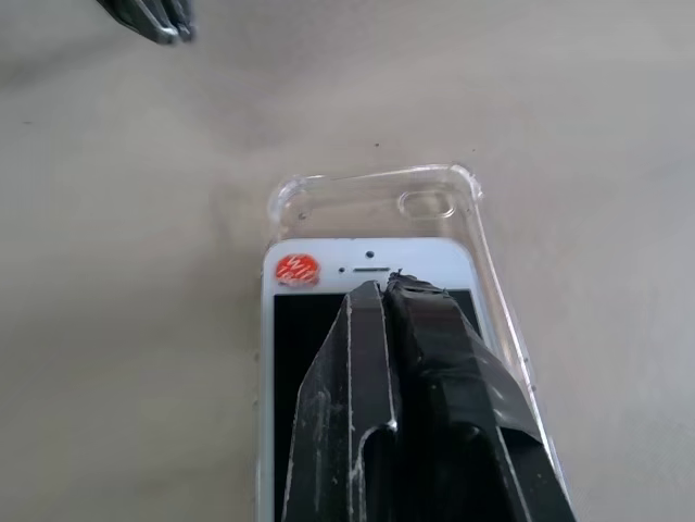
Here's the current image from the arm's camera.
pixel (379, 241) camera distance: 0.115 metres
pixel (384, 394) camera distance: 0.059 metres
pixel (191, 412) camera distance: 0.095 metres
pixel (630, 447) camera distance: 0.095 metres
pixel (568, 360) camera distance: 0.104 metres
